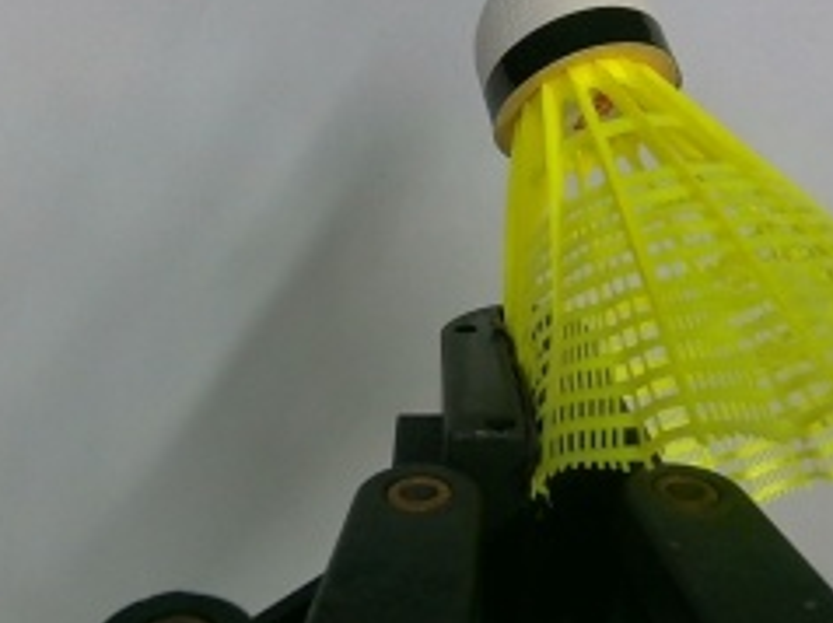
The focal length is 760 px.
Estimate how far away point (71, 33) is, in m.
0.19
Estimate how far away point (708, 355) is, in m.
0.08
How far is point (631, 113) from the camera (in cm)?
8.3
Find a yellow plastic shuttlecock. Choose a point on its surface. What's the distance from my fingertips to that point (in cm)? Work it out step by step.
Where the fingertips would meet: pixel (502, 397), depth ≈ 11.4 cm
Yellow plastic shuttlecock: pixel (733, 351), depth ≈ 8.0 cm
Ahead = object depth − fingertip depth = 8.0 − 11.4 = -3.4 cm
Right of the fingertips ≈ 2.2 cm
Down from the fingertips ≈ -0.7 cm
Total distance = √(ahead² + right² + down²) = √((-3.4)² + 2.2² + (-0.7)²) = 4.1 cm
